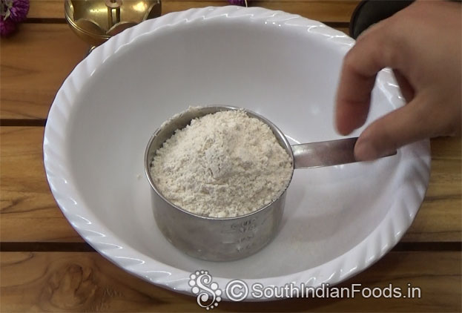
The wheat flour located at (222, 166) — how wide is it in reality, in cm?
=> 8 cm
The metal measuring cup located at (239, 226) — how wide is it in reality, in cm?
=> 9 cm
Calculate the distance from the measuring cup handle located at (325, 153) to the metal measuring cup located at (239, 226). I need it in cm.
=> 7 cm
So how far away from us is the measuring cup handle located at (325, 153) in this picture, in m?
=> 0.48 m
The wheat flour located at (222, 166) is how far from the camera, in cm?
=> 45 cm
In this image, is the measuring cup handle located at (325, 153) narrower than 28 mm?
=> yes
